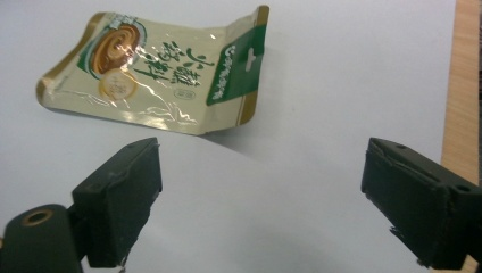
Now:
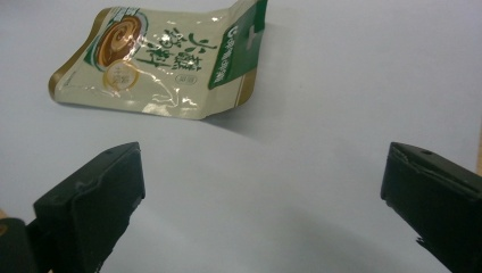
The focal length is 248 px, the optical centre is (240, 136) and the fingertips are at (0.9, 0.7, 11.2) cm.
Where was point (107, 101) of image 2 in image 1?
[102, 110]
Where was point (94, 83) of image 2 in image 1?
[89, 91]
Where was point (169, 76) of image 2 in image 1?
[168, 90]
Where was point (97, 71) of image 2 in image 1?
[92, 78]
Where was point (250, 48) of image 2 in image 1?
[250, 70]
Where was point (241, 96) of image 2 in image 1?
[242, 116]
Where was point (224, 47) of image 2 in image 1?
[221, 65]
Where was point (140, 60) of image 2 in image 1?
[138, 71]
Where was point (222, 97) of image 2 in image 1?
[221, 115]
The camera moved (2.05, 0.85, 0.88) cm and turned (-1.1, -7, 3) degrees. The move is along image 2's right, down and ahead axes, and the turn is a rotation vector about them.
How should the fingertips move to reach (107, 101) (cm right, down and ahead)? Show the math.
Same point in image 1: (102, 110)
Lens distortion: small
Corrected for the turn = (102, 110) rotated by (1.1, 7, -3) degrees = (138, 113)
Parallax in x = 138 − 107 = 31 px
Pixels from centre = 138 − 240 = -102 px
Depth = (focal length × move right − pixels from centre × move ahead) / parallax = (248 × 2.05 − (-102) × 0.88) / 31 = (508.4 − (-89.76)) / 31 = 598.16 / 31 = 19.3 cm
Right of the camera = (x − centre x) × depth / focal length = (107 − 240) × 19.3 / 248 = -10.4 cm
Down from the camera = (y − centre y) × depth / focal length = (101 − 136) × 19.3 / 248 = -2.7 cm
Offset = (right, down, depth) − fingertips = (-10.4, -2.7, 19.3) − (0.9, 0.7, 11.2) = (-11.3, -3.4, 8.1) cm
Between the fingers? no
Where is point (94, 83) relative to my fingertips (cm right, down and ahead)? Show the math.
Same point in image 1: (89, 91)
Lens distortion: small
Corrected for the turn = (89, 91) rotated by (1.1, 7, -3) degrees = (125, 96)
Parallax in x = 125 − 94 = 31 px
Pixels from centre = 125 − 240 = -115 px
Depth = (focal length × move right − pixels from centre × move ahead) / parallax = (248 × 2.05 − (-115) × 0.88) / 31 = (508.4 − (-101.2)) / 31 = 609.6 / 31 = 19.7 cm
Right of the camera = (x − centre x) × depth / focal length = (94 − 240) × 19.7 / 248 = -11.6 cm
Down from the camera = (y − centre y) × depth / focal length = (83 − 136) × 19.7 / 248 = -4.2 cm
Offset = (right, down, depth) − fingertips = (-11.6, -4.2, 19.7) − (0.9, 0.7, 11.2) = (-12.5, -4.9, 8.5) cm
Between the fingers? no
